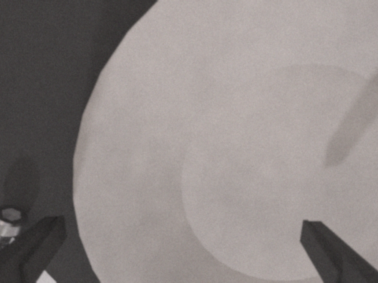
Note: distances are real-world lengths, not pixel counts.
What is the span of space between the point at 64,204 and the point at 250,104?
0.08m

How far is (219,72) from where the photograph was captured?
98mm

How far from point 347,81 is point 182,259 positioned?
0.09 metres

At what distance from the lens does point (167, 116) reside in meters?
0.10

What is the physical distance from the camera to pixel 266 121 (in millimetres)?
107

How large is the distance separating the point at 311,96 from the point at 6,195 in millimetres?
124

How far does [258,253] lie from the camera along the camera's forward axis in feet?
0.40

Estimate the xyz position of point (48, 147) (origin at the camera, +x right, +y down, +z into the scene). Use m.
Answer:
(-0.053, 0.002, 0.111)

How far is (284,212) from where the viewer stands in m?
0.12

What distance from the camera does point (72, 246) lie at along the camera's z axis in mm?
124

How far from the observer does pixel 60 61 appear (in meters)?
0.10

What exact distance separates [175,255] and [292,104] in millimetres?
74

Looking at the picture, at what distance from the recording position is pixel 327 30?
0.308 feet

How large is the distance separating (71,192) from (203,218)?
54 mm

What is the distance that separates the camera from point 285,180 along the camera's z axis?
0.374 feet

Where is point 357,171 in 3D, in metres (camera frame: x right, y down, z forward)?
(0.067, 0.012, 0.114)

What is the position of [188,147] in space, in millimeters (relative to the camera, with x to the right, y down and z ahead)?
(0, 2, 109)
